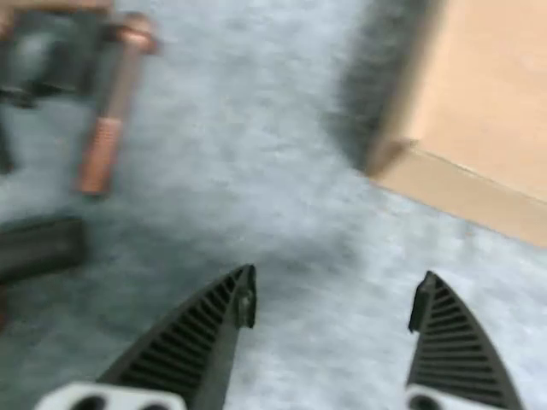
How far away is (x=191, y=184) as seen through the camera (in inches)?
6.11

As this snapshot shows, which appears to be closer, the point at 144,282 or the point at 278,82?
the point at 144,282

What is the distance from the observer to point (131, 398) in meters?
0.07

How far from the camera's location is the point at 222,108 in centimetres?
16.5

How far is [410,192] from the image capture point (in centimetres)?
15.5

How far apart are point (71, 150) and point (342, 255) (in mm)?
115

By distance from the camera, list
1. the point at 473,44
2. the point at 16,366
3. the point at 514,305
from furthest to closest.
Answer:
the point at 473,44 > the point at 514,305 > the point at 16,366

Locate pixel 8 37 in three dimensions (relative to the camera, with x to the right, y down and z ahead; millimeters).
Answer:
(-108, -66, 150)

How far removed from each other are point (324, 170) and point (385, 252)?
4.2cm

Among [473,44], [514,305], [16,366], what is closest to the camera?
[16,366]

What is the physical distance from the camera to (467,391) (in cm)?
7.8

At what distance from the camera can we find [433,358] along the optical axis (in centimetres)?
8.8

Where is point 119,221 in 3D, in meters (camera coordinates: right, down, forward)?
(-0.064, 0.006, 0.149)

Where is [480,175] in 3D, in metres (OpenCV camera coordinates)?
(0.063, -0.010, 0.124)

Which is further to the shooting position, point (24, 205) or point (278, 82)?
point (278, 82)

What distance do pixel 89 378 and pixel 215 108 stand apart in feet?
0.37

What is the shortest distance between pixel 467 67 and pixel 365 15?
55 mm

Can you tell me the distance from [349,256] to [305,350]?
0.130ft

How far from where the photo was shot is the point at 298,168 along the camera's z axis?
0.16m

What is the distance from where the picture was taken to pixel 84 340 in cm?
13.7

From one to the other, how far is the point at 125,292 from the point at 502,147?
168mm

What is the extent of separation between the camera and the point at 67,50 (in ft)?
0.47

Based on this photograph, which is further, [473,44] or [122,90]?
[473,44]
